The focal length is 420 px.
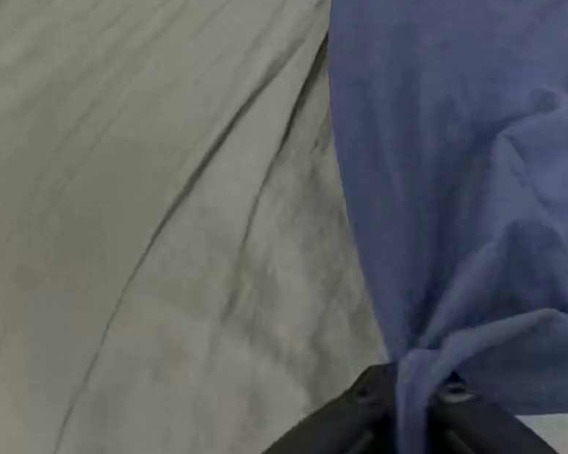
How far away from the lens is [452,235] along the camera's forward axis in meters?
0.193

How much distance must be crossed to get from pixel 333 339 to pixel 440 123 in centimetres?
13.4

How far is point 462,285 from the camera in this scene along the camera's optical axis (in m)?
0.179

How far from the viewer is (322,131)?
22.2cm

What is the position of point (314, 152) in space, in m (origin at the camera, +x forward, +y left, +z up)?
(0.217, -0.015, 0.039)

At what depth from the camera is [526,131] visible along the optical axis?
211 millimetres

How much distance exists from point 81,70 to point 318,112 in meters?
0.163

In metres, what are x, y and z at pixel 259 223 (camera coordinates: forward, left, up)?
(0.205, 0.012, 0.002)

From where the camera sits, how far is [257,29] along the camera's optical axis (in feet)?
0.833

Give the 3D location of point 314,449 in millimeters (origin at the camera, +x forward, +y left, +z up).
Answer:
(73, -4, -42)

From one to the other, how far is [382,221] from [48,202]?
0.183 metres

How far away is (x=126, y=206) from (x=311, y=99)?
11.6 centimetres

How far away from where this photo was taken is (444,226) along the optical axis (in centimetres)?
19.6

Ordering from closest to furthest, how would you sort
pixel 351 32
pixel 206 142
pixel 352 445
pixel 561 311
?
pixel 352 445 → pixel 561 311 → pixel 206 142 → pixel 351 32

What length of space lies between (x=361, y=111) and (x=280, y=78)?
0.052 m

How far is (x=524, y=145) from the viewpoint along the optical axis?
0.209 m

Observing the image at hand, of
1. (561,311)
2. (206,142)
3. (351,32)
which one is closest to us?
(561,311)

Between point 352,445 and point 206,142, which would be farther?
point 206,142

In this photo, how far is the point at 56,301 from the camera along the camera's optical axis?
19.7 cm

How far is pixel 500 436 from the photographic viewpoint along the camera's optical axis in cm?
6.5

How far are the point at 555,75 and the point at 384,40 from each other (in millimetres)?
123

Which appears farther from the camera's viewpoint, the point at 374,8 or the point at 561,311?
the point at 374,8

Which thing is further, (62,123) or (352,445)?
(62,123)
